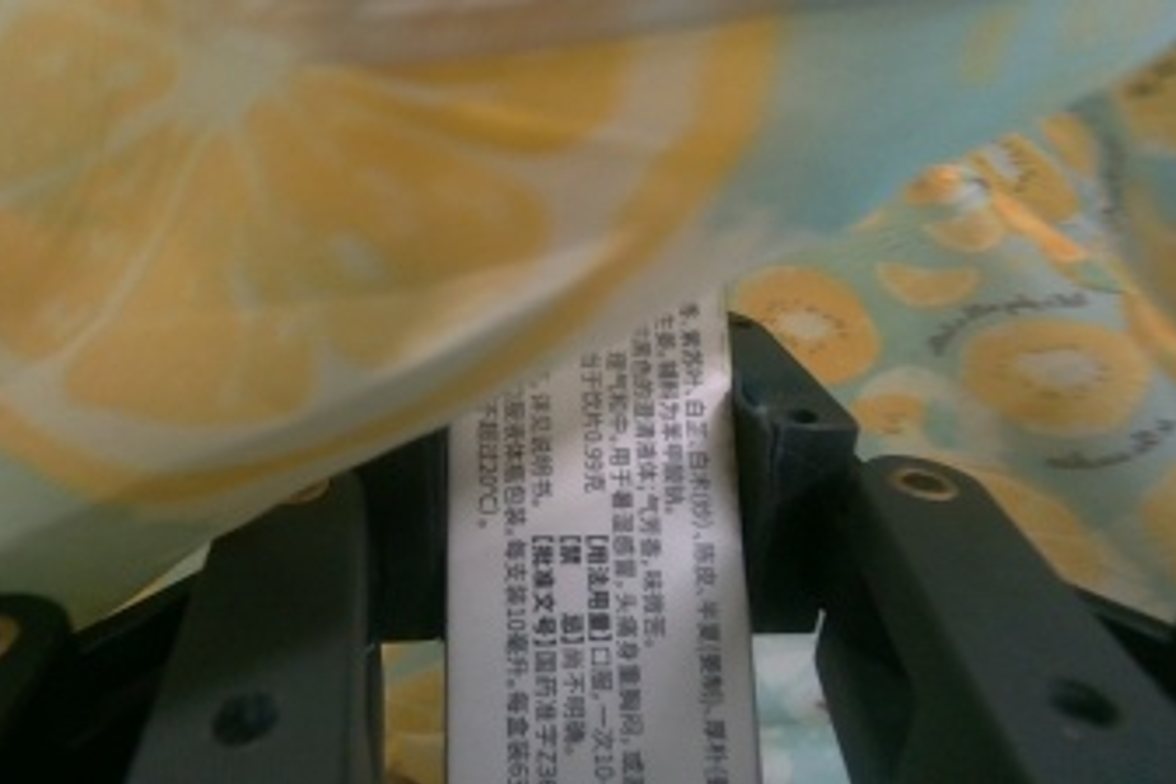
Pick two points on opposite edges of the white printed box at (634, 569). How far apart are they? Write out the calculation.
Physical size ≈ 3.3 cm
Opposite edges: (448, 575), (738, 566)
Size in the image = √((738 − 448)² + (575 − 566)²) = 290 px
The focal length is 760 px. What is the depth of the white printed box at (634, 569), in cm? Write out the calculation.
Distance = focal length × physical size / size in the image = 760 × 3.3 / 290 = 8.6 cm
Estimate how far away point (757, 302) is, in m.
0.236
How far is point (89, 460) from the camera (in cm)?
6.7
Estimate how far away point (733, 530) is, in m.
0.088
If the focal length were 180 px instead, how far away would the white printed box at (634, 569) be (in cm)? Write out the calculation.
Distance = focal length × physical size / size in the image = 180 × 3.3 / 290 = 2.0 cm
